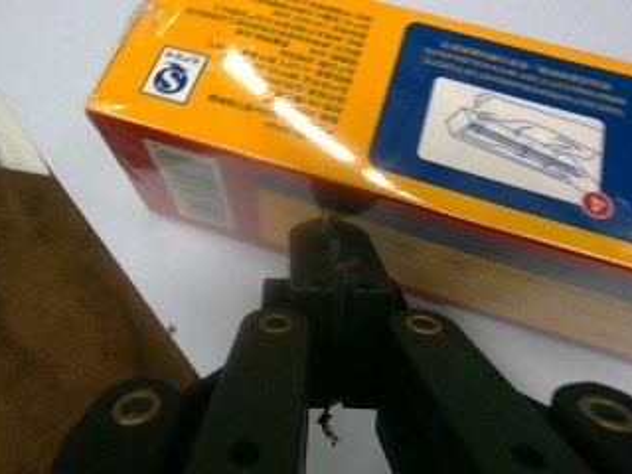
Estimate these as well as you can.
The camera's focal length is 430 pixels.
Q1. Which one's further back, the point at (421,348) or the point at (315,54)? Tell me briefly.
A1. My answer is the point at (315,54).

Q2. By how much does the camera's distance to the point at (168,303) exceed its distance to the point at (220,62)? Tell me briefly.
A2. The point at (168,303) is farther by 0.032m.

Q3. How far is the point at (194,64) from where the picture was taken? Tell me briefly.
A3. 0.108m, roughly.

Q4. How much is the distance from the point at (220,62) to the point at (421,20)? Tell me briefly.
A4. About 0.055m apart.

Q5. What's the z-distance of the point at (99,153) from the camera? Tell me briefly.
A5. The camera is 0.153m from the point at (99,153).

